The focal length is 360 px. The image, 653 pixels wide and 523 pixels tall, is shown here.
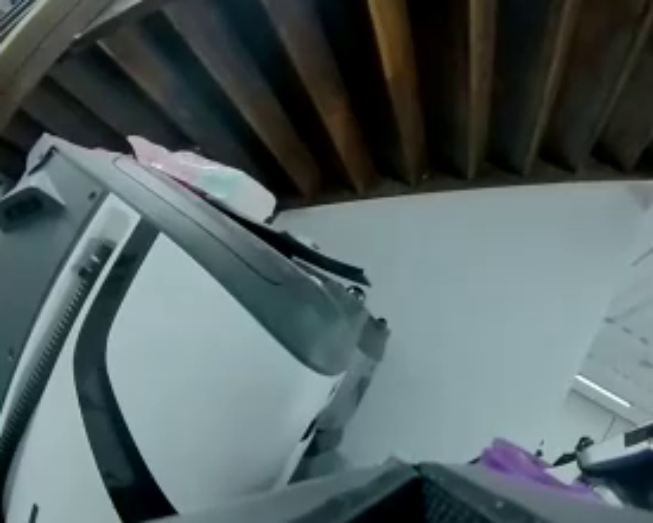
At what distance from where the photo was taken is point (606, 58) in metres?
0.906

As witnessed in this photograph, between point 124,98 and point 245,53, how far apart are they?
541mm

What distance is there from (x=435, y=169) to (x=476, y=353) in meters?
0.949

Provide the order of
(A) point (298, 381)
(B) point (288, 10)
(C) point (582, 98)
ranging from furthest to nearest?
(C) point (582, 98) → (B) point (288, 10) → (A) point (298, 381)

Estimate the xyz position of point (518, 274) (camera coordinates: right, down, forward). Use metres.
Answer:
(0.887, 0.052, 1.501)

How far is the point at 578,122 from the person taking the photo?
4.053 ft

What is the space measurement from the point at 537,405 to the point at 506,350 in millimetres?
293

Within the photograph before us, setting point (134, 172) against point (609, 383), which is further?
point (609, 383)

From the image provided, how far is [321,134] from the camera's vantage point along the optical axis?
156.0 centimetres

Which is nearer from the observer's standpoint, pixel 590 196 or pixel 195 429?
pixel 195 429

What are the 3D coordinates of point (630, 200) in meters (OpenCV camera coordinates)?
(1.530, -0.351, 1.413)

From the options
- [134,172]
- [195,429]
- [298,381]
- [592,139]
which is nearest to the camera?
[195,429]

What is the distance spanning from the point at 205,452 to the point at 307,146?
150.2 centimetres

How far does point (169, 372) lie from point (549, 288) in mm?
1587

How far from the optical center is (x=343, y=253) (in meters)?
1.812

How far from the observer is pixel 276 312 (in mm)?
462

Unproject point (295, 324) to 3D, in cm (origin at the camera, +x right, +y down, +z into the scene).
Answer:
(-4.2, 8.2, 47.5)

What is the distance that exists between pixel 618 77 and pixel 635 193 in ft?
2.657

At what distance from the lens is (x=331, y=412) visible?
1141 millimetres

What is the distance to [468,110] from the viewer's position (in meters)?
1.237

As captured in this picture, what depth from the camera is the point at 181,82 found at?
1.291 meters

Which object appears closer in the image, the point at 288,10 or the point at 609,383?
the point at 288,10

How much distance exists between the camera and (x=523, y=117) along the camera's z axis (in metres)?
1.252
